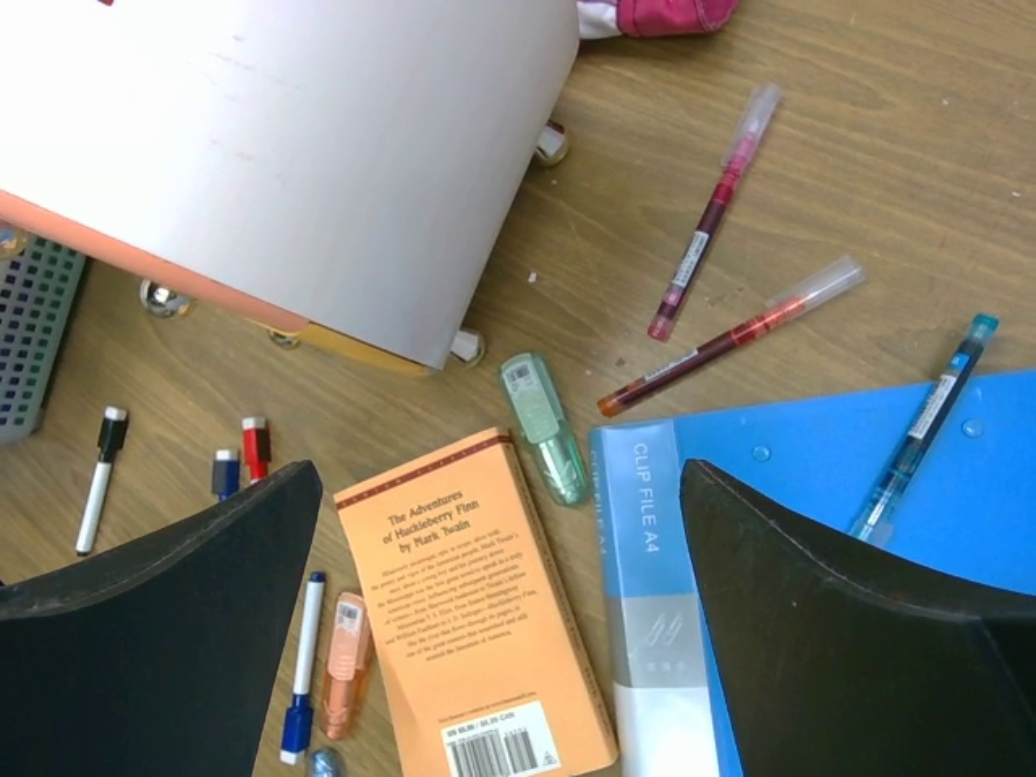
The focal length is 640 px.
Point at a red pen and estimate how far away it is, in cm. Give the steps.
Location: (764, 101)
Endpoints: (653, 337), (772, 84)
Span in the image = √((772 - 653)² + (337 - 84)²) = 280 px
True span ≈ 14.3 cm
Distance from the camera = focal length × true span / span in the image = 640 × 14.3 / 280 = 32.7 cm
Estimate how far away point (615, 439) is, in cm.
32.0
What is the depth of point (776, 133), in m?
0.326
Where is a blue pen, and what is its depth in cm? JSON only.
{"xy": [871, 526], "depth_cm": 27.4}
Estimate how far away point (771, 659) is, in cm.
9.6
